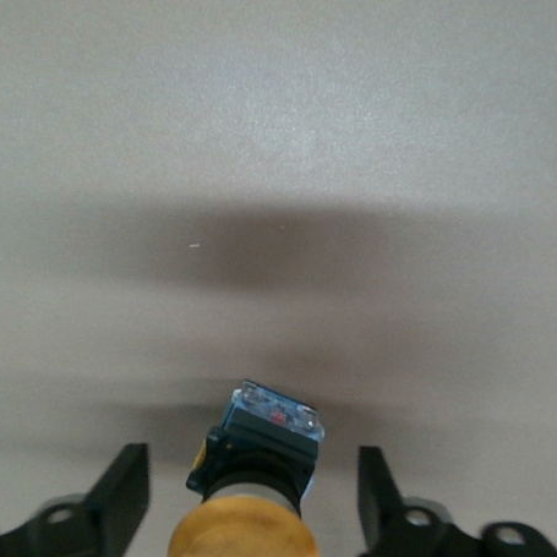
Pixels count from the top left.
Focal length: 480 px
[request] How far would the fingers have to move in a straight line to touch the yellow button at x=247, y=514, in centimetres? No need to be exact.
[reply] Roughly 5 centimeters.
